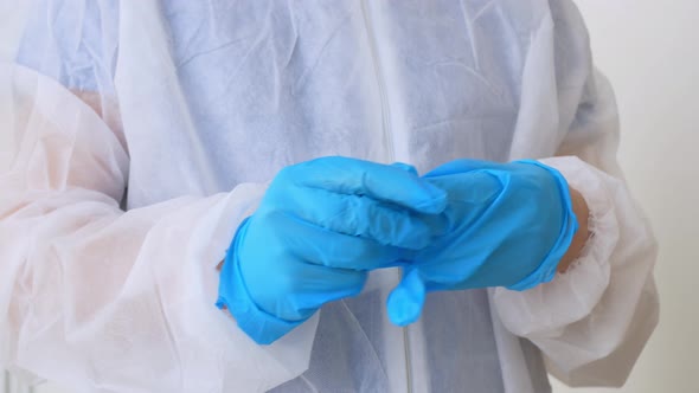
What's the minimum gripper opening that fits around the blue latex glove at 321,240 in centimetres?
I'd put it at 9.6cm.
